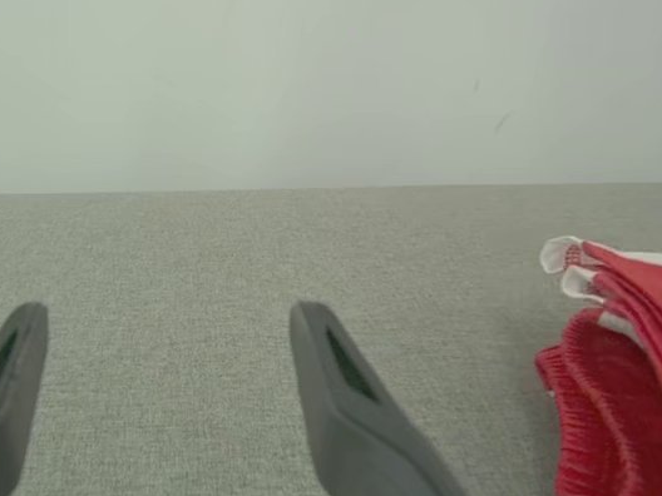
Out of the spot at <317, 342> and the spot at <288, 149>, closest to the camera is the spot at <317, 342>.
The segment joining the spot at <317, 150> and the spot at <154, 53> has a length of 180 mm.
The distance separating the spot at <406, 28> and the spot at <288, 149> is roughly 145 mm.
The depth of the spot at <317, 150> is 608 mm.
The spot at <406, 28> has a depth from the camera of 573 mm.
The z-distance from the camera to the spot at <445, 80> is 603 mm.
